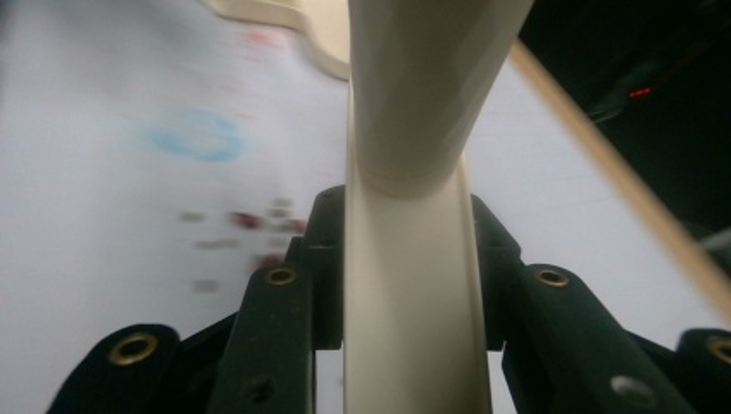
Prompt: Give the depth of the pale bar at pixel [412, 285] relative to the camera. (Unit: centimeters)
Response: 7.7

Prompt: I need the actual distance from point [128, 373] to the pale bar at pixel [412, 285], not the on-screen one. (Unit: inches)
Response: 2.0

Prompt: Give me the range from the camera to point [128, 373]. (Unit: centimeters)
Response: 5.3

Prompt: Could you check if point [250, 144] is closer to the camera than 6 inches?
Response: no

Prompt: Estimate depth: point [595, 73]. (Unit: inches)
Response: 56.3

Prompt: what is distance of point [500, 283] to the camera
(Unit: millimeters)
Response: 79

